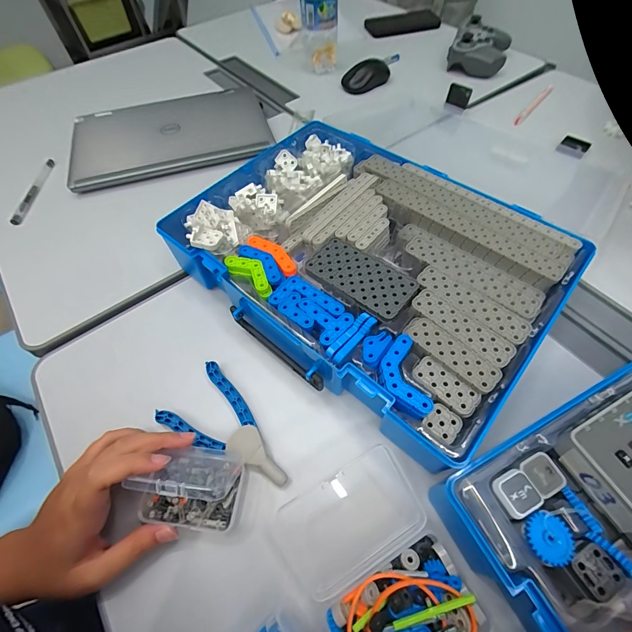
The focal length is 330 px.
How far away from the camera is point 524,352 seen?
26.4 cm

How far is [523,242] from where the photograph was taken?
32.0 cm

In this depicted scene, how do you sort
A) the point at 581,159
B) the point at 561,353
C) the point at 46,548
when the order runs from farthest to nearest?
the point at 581,159 → the point at 561,353 → the point at 46,548

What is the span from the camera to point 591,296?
0.362m

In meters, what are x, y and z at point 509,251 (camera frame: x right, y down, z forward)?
(0.184, -0.061, 0.316)

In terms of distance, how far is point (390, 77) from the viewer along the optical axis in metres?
0.586

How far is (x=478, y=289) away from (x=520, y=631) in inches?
9.81

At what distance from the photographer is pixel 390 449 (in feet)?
0.967

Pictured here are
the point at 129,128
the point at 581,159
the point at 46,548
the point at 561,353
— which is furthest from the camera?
the point at 129,128

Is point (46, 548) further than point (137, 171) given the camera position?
No

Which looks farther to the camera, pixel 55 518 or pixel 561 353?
pixel 561 353

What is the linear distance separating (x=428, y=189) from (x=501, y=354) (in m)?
0.195

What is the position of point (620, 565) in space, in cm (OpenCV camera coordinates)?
(17.5, 14.4, 19.2)

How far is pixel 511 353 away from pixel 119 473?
299mm

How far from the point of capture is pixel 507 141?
0.503m

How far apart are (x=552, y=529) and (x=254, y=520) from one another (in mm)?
209

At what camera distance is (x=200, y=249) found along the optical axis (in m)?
0.332

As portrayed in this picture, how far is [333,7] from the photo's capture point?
1.711 feet

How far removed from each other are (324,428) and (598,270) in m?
0.355

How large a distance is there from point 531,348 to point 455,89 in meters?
0.445

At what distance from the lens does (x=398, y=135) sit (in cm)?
50.9

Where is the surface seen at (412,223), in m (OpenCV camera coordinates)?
(0.104, -0.100, 0.359)

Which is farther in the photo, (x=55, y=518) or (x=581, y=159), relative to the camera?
(x=581, y=159)
